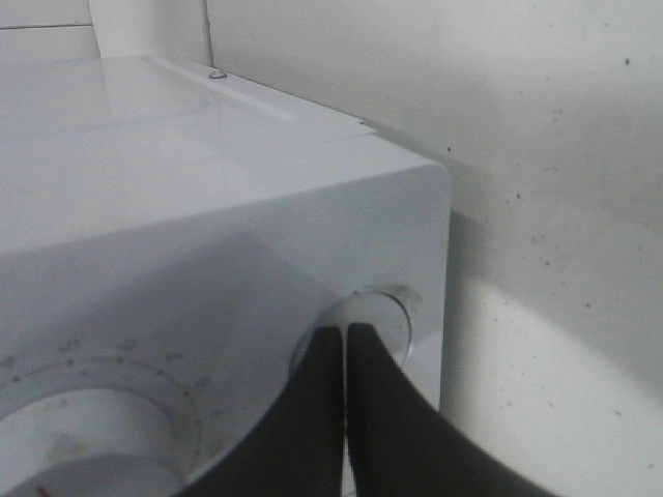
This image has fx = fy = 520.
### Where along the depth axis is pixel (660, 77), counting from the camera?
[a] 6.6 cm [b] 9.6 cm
[b] 9.6 cm

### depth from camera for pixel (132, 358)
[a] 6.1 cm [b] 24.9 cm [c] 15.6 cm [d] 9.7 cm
[d] 9.7 cm

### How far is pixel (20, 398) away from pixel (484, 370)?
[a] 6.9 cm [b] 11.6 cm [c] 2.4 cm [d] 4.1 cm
[b] 11.6 cm

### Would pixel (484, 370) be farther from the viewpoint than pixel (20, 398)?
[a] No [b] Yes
[b] Yes

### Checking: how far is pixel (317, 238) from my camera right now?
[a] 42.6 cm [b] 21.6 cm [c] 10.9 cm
[c] 10.9 cm

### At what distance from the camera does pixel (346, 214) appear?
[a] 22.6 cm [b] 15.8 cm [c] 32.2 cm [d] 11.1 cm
[d] 11.1 cm

